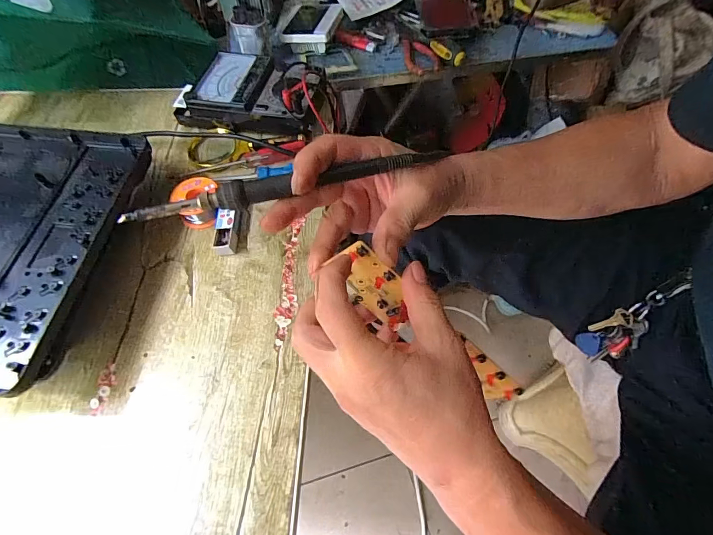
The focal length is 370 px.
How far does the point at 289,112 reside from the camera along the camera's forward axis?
1.515 feet

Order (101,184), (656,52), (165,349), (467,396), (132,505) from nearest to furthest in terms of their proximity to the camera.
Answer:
1. (467,396)
2. (132,505)
3. (165,349)
4. (101,184)
5. (656,52)

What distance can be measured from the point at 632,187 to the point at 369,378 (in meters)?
0.33

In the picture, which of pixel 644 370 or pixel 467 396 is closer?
pixel 467 396

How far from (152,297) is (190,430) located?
14.7 centimetres

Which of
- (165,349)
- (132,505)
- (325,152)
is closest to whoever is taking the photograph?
(325,152)

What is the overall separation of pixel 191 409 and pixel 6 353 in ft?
0.52

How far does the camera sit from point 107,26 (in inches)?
20.62

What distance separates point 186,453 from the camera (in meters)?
0.31

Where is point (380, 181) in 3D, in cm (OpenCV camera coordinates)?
(1.8, -6.6, 28.0)

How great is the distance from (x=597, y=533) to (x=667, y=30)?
97.1 cm

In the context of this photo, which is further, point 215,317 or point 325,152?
point 215,317

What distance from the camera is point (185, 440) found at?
0.32 m

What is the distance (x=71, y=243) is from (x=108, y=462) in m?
0.21

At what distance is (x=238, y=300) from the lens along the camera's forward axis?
15.00 inches

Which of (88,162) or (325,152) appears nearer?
(325,152)

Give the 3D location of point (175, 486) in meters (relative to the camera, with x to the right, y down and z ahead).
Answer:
(-0.149, 0.181, 0.303)

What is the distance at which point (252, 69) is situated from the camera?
1.633ft

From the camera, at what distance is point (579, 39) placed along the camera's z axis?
0.64 m

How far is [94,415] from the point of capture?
0.33 m

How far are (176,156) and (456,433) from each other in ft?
1.55

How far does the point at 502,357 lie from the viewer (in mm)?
829

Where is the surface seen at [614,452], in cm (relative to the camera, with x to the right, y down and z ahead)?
(32.9, 23.6, 46.7)
